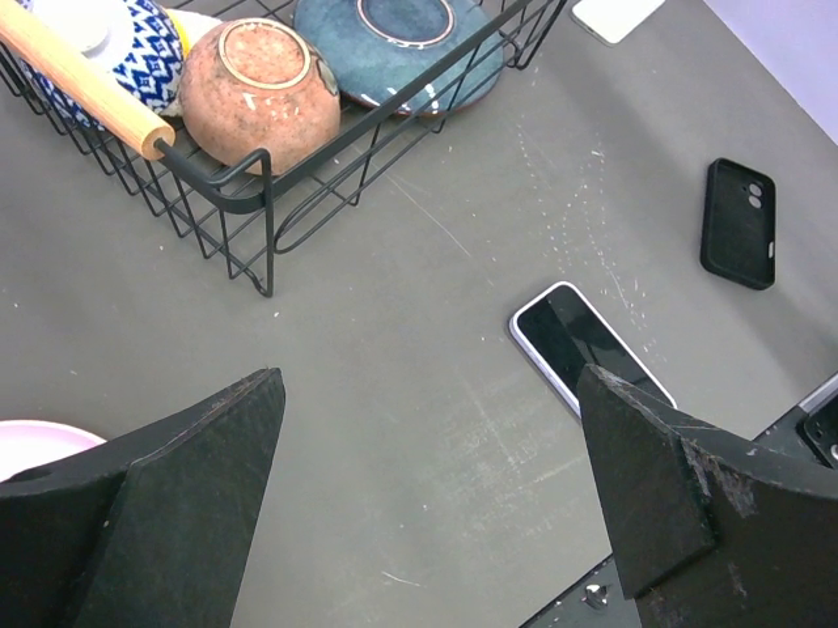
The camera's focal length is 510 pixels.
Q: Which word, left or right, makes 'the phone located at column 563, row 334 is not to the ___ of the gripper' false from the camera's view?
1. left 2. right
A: 2
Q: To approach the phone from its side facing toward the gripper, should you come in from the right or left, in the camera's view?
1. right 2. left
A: 2
